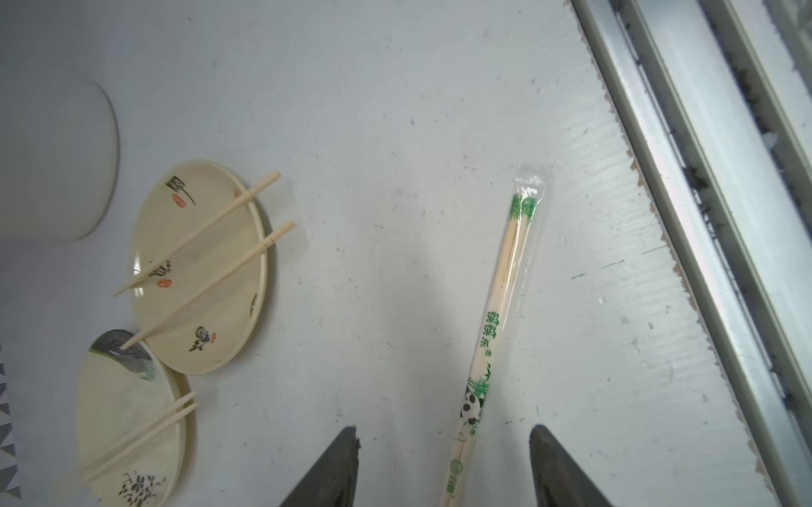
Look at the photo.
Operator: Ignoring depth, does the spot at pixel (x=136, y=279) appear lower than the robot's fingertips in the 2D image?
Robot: No.
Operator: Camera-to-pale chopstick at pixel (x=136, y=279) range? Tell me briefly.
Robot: Maybe 23.8cm.
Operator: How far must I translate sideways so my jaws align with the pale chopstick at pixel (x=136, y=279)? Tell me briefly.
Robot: For the pale chopstick at pixel (x=136, y=279): 24.8cm left.
